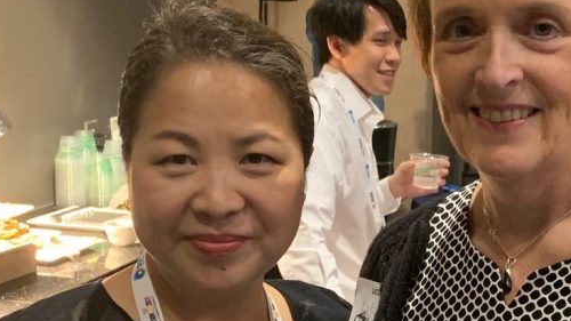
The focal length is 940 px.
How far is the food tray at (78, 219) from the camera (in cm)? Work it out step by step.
Opposite edges: (26, 220), (130, 220)
Physical size ~ 33.5 cm
Apparent size = 130 - 26 = 104 px
Depth = focal length * physical size / apparent size = 940 * 33.5 / 104 = 302.8 cm
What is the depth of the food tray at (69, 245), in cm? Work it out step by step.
Opposite edges: (35, 238), (105, 242)
Physical size ~ 19.3 cm
Apparent size = sqrt((105 - 35)**2 + (242 - 238)**2) = 70 px
Depth = focal length * physical size / apparent size = 940 * 19.3 / 70 = 259.2 cm
